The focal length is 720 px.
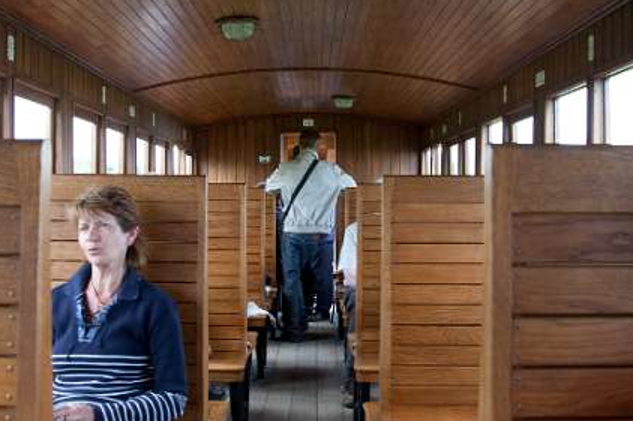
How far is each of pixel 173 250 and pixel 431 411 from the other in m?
1.03

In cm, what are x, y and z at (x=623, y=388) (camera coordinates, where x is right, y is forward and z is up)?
(50, 120, -29)

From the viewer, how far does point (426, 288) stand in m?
2.52

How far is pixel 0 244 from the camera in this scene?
3.62ft

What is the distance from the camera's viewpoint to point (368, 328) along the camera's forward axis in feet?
11.7

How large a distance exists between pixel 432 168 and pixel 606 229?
1052 cm

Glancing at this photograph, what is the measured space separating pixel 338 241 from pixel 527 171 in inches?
321

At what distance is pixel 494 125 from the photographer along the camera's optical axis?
808cm

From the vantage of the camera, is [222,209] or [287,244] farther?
[287,244]

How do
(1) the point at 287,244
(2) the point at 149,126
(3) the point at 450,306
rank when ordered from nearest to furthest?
1. (3) the point at 450,306
2. (1) the point at 287,244
3. (2) the point at 149,126

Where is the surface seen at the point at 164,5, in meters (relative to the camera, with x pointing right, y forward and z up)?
(-1.07, 4.99, 1.45)

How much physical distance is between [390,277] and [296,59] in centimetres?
518

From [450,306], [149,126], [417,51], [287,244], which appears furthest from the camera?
[149,126]

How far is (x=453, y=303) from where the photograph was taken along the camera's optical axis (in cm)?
253

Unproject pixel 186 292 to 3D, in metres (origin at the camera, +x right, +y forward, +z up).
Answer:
(-0.42, 2.31, -0.26)

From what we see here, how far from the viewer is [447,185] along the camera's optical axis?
2.53 meters

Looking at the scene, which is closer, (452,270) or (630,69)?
(452,270)

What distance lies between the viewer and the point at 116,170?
852 cm

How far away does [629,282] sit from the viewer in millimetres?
1196

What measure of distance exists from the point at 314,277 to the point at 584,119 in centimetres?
243

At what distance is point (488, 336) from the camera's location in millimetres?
1195

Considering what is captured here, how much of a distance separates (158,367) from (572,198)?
1.26m

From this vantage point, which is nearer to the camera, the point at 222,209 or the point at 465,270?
the point at 465,270
